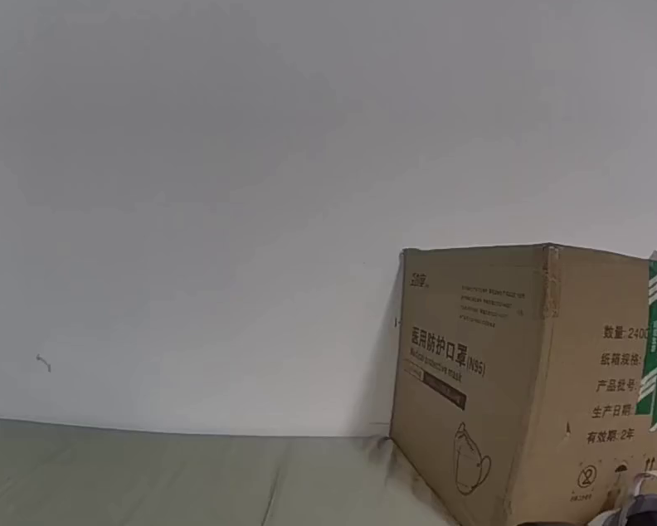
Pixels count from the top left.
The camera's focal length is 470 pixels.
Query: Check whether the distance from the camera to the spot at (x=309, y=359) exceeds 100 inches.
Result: nope
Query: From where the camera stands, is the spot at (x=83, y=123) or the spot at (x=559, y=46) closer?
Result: spot at (x=83, y=123)
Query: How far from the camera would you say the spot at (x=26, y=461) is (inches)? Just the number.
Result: 30.8
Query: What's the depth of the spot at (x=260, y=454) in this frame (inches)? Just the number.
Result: 40.0
